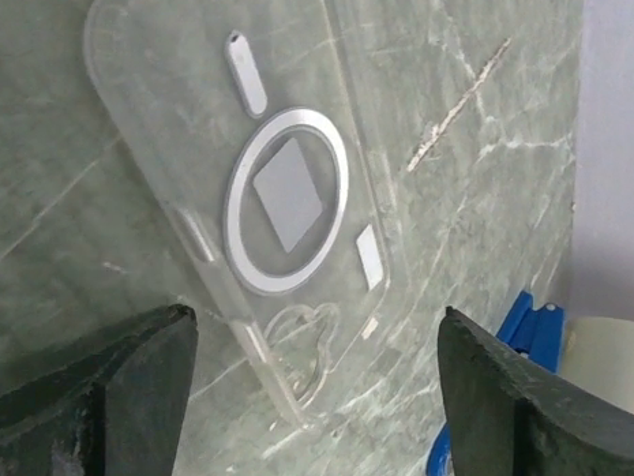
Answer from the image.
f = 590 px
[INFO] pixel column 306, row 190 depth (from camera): 18.1 cm
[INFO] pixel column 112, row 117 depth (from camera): 12.3 cm
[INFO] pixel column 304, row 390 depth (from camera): 21.2 cm
